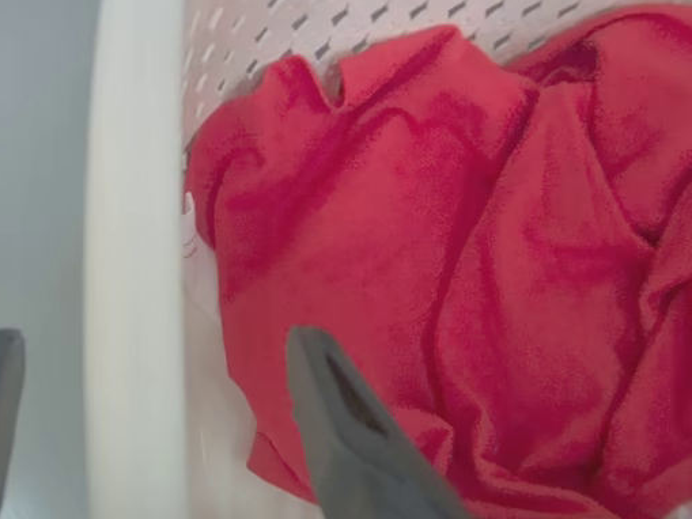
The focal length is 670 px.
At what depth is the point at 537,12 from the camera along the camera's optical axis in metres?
0.24

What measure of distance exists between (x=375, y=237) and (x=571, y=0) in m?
0.10

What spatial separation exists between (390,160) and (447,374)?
6.9 centimetres

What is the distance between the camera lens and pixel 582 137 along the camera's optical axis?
23.0cm

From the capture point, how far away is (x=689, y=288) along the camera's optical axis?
0.22 metres

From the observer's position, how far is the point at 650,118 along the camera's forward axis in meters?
0.23

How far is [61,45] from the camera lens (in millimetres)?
251

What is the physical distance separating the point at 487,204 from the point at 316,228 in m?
0.06

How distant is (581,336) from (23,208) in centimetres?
19.6

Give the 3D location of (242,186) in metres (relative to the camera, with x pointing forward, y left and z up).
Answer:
(0.199, 0.031, 0.021)

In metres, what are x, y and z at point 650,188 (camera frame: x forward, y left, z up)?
(0.225, -0.086, 0.020)

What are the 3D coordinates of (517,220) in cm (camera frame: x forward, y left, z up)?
(22.9, -5.1, 1.1)

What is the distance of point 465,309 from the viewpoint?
9.00 inches

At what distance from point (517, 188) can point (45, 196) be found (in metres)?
0.17

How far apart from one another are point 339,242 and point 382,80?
5.3cm

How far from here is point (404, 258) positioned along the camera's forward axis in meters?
0.23

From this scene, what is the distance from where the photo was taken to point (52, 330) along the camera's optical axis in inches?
9.36

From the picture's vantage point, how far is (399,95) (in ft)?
0.74
